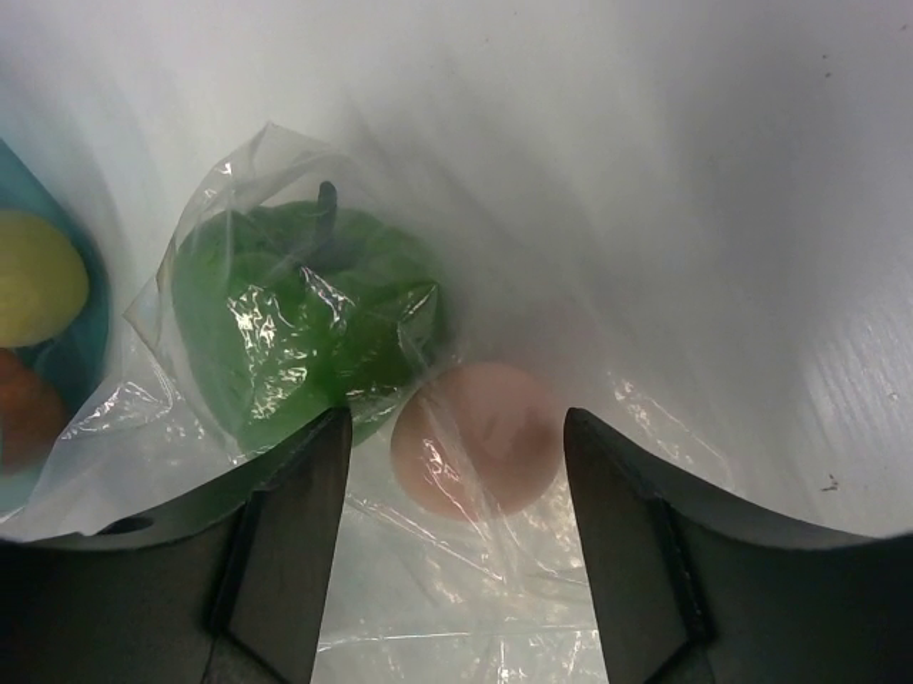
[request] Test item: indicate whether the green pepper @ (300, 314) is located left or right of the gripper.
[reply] Left
